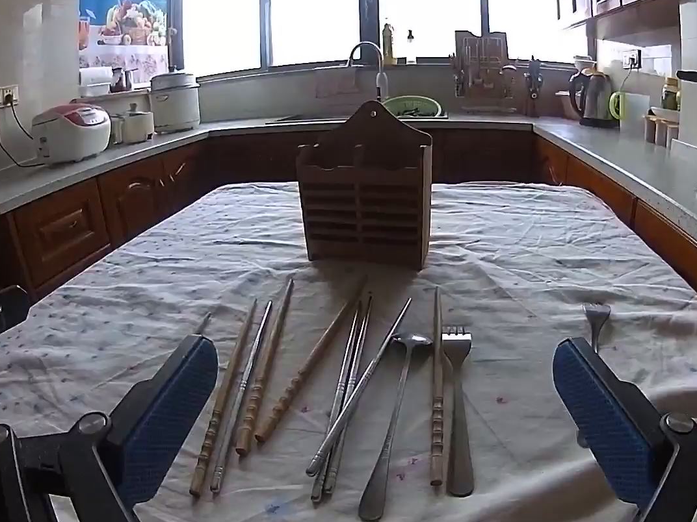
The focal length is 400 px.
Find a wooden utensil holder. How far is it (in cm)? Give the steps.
Pixel: (365, 195)
Edge pixels: (361, 261), (366, 101)
Apparent size = √((366 - 361)² + (261 - 101)²) = 160 px
True size ≈ 19.4 cm
Distance = focal length · true size / apparent size = 400 · 19.4 / 160 = 48.5 cm
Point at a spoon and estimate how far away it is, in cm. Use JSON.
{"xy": [396, 419], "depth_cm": 23.8}
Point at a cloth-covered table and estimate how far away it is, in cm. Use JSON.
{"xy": [539, 244], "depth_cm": 49.8}
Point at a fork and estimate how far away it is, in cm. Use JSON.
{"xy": [458, 400], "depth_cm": 25.2}
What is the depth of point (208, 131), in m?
1.678
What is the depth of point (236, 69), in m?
2.343
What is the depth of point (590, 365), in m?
0.086
